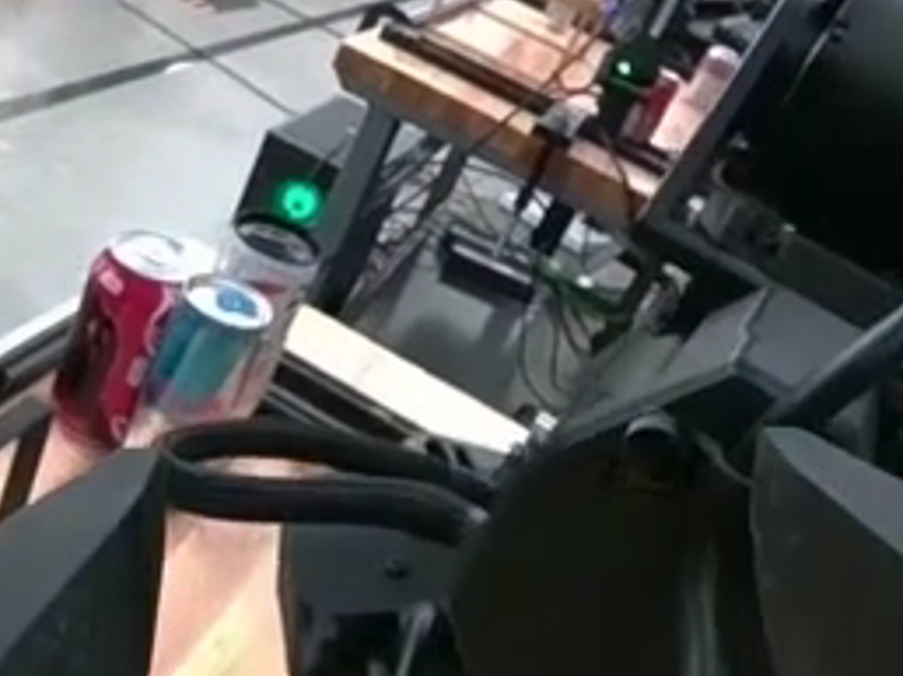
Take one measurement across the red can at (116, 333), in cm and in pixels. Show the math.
True span ≈ 13.7 cm
Endpoints: (67, 428), (168, 235)
Span in the image = √((168 - 67)² + (428 - 235)²) = 218 px
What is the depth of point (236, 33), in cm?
477.1
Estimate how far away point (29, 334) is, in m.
0.744
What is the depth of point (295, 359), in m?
0.843
